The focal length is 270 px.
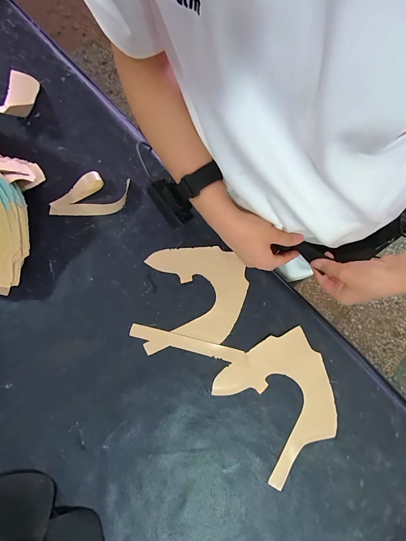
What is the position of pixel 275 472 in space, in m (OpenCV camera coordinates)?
(0.099, 0.277, 0.372)

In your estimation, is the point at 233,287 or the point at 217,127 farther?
the point at 233,287

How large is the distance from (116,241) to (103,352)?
0.180 m

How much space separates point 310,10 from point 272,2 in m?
0.024

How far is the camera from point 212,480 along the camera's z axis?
37.4 cm

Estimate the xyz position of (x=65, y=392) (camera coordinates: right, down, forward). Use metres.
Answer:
(-0.203, 0.181, 0.402)

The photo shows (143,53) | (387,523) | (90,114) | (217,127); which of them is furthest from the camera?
(90,114)

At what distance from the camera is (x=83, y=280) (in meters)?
0.442

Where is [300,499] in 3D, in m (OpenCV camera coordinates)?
(0.131, 0.307, 0.365)

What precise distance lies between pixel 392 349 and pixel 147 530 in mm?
1149

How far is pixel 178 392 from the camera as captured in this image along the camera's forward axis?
40.0 cm

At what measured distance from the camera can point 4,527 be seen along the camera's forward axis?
1.095 ft

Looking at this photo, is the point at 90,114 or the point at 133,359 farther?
the point at 90,114

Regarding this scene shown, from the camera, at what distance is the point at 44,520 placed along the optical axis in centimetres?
35.0

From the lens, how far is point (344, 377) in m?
0.397

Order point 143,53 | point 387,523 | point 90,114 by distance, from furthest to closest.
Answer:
point 90,114 → point 387,523 → point 143,53

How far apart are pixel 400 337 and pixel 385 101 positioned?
128.3cm

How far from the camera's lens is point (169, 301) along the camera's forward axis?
43.0 centimetres

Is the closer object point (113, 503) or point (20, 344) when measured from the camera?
point (113, 503)

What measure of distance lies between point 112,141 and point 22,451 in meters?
0.509

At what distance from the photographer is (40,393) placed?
1.321 feet

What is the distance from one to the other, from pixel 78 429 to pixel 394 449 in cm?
44.4

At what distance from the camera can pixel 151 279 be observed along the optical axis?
439mm
